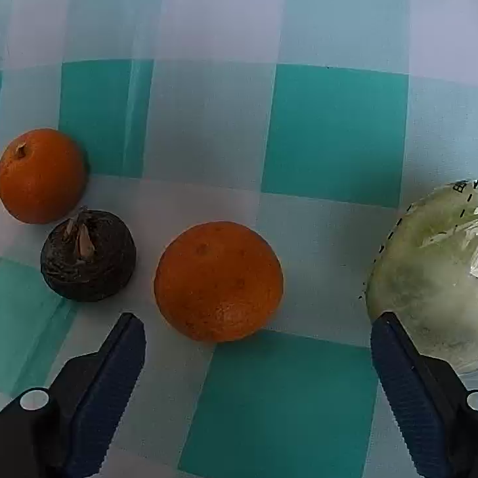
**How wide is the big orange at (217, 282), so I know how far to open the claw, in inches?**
1.6 inches

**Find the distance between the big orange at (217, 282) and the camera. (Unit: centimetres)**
12.0 centimetres

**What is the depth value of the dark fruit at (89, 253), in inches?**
5.4 inches

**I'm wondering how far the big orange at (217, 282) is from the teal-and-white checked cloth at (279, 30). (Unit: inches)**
4.4 inches

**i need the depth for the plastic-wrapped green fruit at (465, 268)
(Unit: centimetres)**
10.7 centimetres

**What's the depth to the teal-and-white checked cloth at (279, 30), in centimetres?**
16.3 centimetres

